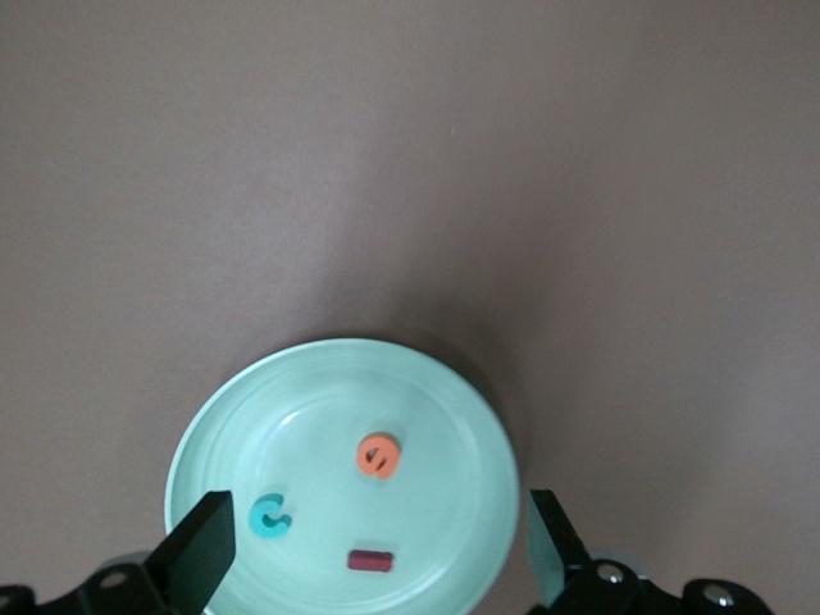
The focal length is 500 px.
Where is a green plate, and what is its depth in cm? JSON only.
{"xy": [277, 436], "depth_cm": 29.2}
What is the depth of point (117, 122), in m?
0.267
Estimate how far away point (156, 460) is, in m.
0.289
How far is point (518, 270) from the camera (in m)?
0.300
